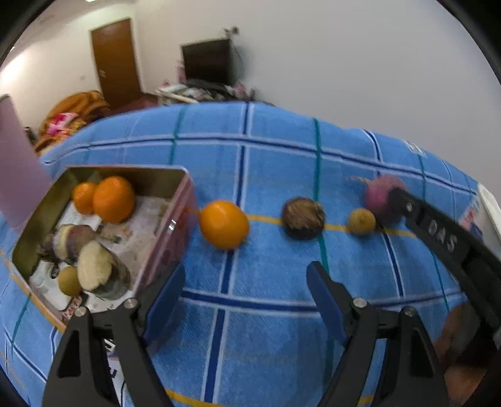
Query: If the dark brown rough ball at (x=303, y=218) were moved to the other side of the orange at (x=223, y=224), which way would it travel in the picture, left or right?
Result: left
Query: If you widened the canvas to add room next to the orange at (x=223, y=224) on the side away from the small yellowish fruit at (x=362, y=221), which edge would you extend, right or left?
Result: left
Query: To set a sponge in the same half of the image as the small yellowish fruit at (x=362, y=221), should the robot put it in the right or left half?
Result: right
